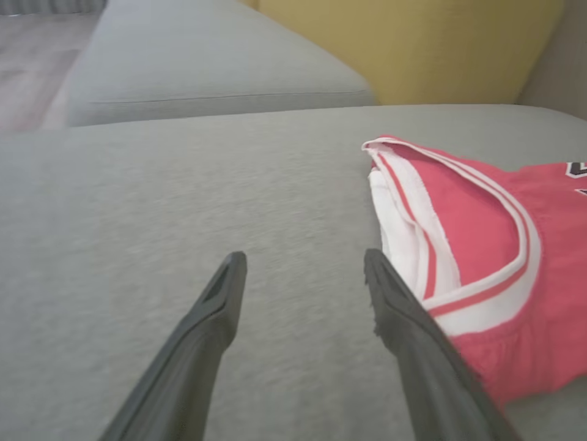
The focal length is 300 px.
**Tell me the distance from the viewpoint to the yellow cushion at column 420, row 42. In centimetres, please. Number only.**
53.6

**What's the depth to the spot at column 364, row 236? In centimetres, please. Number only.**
18.6

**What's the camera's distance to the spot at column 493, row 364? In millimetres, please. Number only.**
108

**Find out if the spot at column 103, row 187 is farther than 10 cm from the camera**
Yep.

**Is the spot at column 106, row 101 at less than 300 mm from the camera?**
Nope.

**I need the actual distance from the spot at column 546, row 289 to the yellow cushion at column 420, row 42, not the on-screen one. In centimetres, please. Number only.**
54.6

